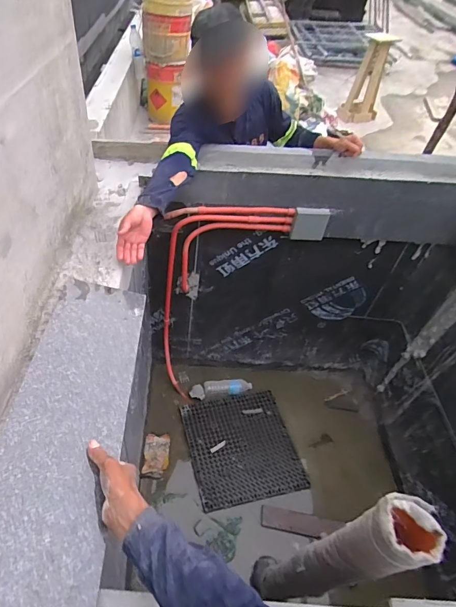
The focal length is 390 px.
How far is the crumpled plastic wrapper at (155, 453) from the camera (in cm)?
181.8
